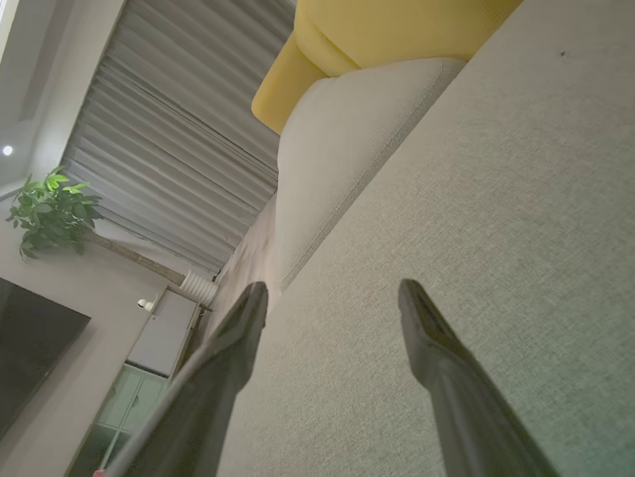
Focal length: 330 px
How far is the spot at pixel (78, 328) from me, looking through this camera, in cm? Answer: 257 cm.
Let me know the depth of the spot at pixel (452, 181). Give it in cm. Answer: I'd estimate 26 cm.
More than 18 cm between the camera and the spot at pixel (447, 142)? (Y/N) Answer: Y
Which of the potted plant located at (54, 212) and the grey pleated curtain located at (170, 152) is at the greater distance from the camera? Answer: I'd go with the grey pleated curtain.
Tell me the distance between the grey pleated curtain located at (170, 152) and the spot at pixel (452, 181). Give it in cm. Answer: Around 403 cm.
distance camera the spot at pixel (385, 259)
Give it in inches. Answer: Somewhere near 11 in.
